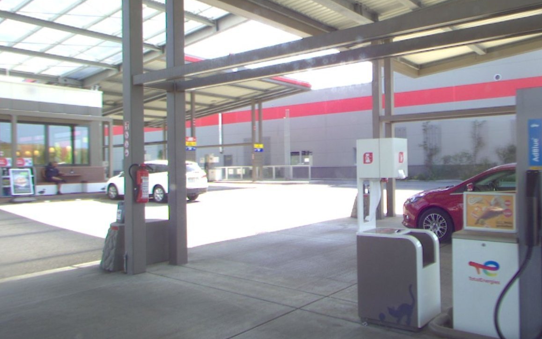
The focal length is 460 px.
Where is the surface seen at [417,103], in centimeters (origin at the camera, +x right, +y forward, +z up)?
(1030, 3148, 446)

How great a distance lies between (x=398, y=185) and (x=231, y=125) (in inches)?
1576

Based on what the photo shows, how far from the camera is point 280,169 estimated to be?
130ft

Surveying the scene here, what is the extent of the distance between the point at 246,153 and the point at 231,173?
268 cm

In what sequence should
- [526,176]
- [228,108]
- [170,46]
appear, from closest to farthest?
[526,176] → [170,46] → [228,108]

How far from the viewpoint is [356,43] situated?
13.6ft

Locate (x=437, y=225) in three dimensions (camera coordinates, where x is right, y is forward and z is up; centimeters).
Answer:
(303, 812, -97)

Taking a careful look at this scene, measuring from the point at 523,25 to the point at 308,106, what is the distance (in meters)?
34.2

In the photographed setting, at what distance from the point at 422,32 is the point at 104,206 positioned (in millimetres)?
14079

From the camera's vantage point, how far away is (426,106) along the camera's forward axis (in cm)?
3102

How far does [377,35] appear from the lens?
12.7 ft

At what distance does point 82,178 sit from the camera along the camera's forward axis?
20890 millimetres

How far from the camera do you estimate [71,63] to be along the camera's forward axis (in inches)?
816

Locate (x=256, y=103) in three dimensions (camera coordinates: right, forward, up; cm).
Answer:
(-96, 3389, 467)

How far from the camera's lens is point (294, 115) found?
127 feet

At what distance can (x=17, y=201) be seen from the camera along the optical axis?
55.4 ft

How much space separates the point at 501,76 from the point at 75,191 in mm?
24760

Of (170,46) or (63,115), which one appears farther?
(63,115)

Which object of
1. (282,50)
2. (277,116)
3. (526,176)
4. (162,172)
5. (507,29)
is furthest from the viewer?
(277,116)

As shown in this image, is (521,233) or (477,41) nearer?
(521,233)

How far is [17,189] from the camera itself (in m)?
17.2

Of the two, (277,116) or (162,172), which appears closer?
(162,172)

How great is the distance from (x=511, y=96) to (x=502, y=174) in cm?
2768
